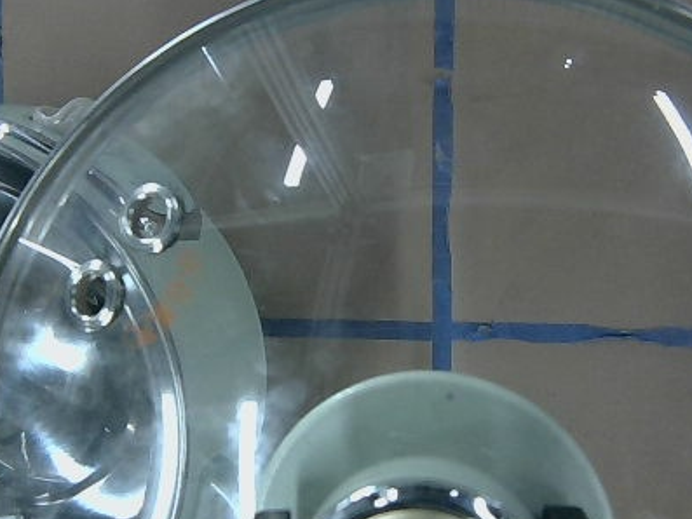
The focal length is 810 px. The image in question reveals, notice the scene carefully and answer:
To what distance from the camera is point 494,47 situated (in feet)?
1.313

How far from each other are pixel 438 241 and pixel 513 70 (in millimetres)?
92

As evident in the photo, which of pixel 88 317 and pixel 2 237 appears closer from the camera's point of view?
pixel 2 237

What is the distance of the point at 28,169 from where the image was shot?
12.10 inches

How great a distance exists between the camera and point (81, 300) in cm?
23.0

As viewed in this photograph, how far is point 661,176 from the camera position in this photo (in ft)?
1.301

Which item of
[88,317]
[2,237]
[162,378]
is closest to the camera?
[2,237]

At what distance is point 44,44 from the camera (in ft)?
1.432

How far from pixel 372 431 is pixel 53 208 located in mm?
103

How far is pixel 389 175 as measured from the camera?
41.1 centimetres

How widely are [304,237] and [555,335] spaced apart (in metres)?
0.137

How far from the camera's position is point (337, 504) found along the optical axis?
0.139 metres

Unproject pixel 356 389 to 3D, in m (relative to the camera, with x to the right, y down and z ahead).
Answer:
(0.002, 0.026, 0.161)

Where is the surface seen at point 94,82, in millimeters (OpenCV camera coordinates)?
(-134, -94, 435)

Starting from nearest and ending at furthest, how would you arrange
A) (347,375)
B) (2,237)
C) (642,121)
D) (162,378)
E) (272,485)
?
1. (272,485)
2. (2,237)
3. (162,378)
4. (642,121)
5. (347,375)

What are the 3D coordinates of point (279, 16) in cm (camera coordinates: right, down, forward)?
(-1.5, -5.6, 18.8)

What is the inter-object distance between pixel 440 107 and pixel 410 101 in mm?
16

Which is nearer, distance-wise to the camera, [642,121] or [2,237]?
[2,237]

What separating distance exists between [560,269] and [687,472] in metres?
0.121

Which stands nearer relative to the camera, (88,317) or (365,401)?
(365,401)

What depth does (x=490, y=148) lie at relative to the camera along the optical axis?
1.337 feet

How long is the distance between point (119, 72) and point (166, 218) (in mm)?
225

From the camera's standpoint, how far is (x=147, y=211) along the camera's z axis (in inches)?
8.98
